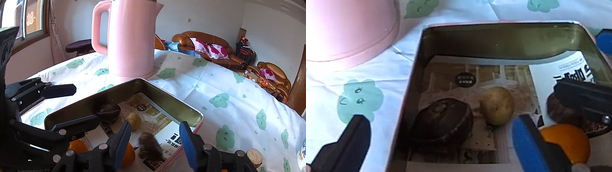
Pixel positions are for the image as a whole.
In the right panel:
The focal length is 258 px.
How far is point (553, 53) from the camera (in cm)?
23.4
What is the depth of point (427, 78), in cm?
23.2
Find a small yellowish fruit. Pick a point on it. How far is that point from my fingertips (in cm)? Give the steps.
Where the fingertips would meet: at (440, 120), depth: about 13.1 cm
Small yellowish fruit: at (497, 106), depth: about 17.5 cm
Forward = object depth - fingertip depth = 17.5 - 13.1 = 4.4 cm
Right of the fingertips: about 4.0 cm
Down from the fingertips: about 0.3 cm
Straight-line distance = sqrt(forward^2 + right^2 + down^2) = sqrt(4.4^2 + 4.0^2 + 0.3^2) = 6.0 cm
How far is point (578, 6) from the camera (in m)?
0.33
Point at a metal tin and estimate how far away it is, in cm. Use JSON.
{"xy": [503, 34], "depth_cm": 22.9}
